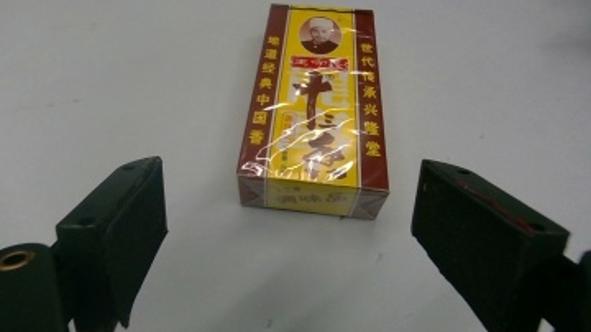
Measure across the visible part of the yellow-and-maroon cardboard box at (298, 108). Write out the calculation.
True size: about 5.7 cm
Edge pixels: (250, 104), (381, 115)
Size in pixels = sqrt((381 - 250)^2 + (115 - 104)^2) = 131 px
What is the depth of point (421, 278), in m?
0.14
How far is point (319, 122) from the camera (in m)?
0.15
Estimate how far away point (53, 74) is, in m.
0.21
